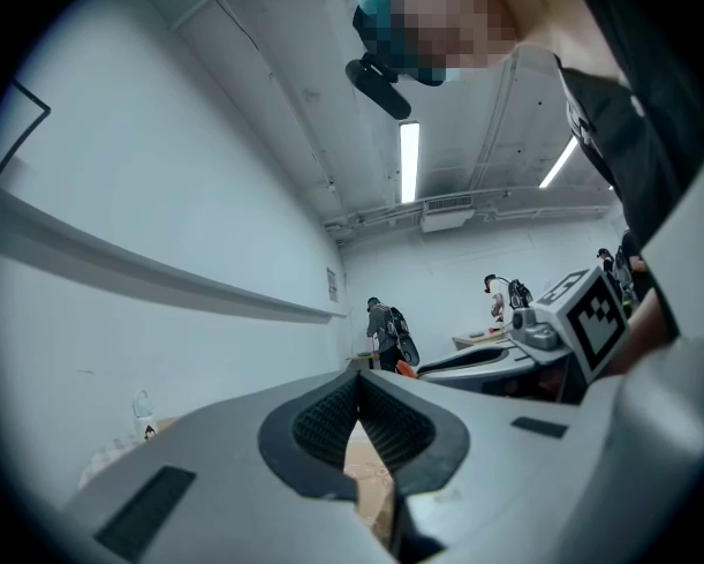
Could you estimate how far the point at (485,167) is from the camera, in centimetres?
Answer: Roughly 204.5 centimetres from the viewpoint.
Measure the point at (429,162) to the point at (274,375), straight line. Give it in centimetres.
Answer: Looks like 314.9 centimetres.
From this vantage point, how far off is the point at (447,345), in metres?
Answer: Depth: 2.498 metres.
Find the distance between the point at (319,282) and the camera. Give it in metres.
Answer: Around 2.215 metres.
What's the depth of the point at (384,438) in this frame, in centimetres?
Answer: Looks like 7.3 centimetres.
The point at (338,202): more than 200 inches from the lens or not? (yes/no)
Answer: No
